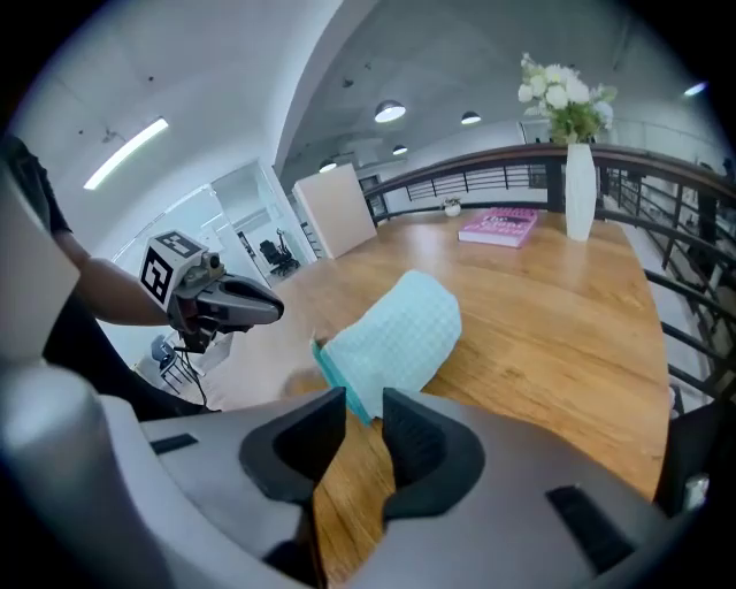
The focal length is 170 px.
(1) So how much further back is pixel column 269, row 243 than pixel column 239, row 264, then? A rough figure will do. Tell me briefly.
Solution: By about 1.9 m.
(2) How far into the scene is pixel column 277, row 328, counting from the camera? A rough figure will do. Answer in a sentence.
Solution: The camera is 0.4 m from pixel column 277, row 328.
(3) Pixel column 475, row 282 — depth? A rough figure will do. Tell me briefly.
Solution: 0.3 m, roughly.
